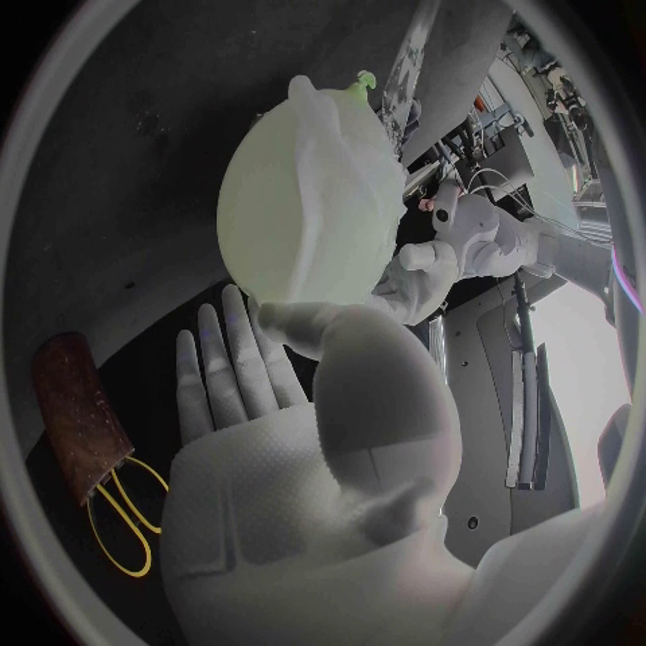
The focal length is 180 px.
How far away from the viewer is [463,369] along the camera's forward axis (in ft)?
5.244

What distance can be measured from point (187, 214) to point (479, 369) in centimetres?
224.4

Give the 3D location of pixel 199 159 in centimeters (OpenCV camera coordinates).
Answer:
(-9.0, -10.0, 10.0)

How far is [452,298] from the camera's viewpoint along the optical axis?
2384 millimetres

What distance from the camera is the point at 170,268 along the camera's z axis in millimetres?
164

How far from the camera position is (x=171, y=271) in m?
0.170

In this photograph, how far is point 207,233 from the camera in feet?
0.584

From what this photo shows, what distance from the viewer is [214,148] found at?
0.337 ft

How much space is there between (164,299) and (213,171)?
0.160 metres

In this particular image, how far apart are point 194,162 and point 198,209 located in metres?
0.047

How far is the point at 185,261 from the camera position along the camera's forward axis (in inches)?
7.11

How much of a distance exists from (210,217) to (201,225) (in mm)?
12

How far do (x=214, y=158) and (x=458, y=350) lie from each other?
2.523 meters

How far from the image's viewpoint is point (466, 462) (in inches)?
37.99

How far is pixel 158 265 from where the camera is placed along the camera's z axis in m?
0.144

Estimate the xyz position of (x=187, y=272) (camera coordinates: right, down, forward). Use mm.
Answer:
(-171, -53, 199)

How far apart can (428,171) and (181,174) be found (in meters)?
1.581

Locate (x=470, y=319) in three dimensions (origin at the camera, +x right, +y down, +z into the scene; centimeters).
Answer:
(207.9, -3.5, 197.1)
